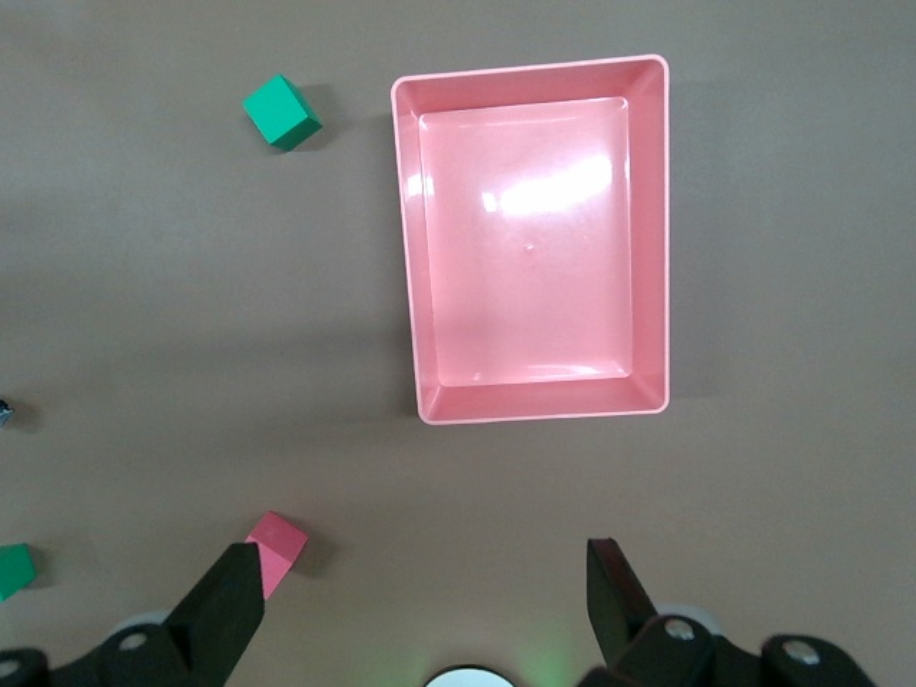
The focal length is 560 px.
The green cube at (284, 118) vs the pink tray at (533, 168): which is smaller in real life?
the green cube

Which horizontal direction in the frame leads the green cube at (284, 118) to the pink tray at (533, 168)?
right

